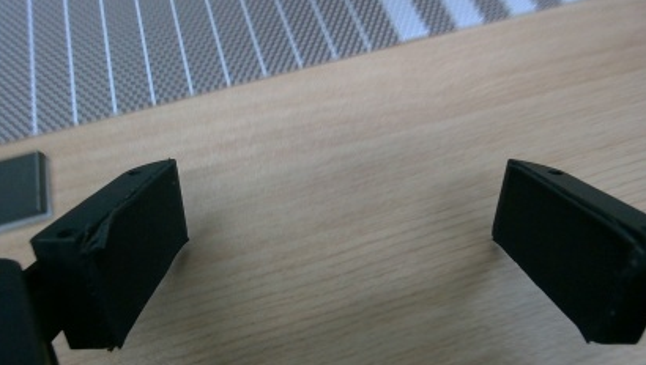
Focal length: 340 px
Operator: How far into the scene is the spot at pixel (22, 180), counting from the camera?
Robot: about 102 millimetres
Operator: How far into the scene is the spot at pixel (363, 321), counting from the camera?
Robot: about 91 millimetres
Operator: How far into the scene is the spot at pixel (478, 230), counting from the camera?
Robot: about 101 millimetres
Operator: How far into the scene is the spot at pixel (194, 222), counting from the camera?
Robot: about 100 millimetres
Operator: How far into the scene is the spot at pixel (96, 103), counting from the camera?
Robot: about 113 millimetres
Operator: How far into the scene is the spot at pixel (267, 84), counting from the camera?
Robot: about 117 millimetres
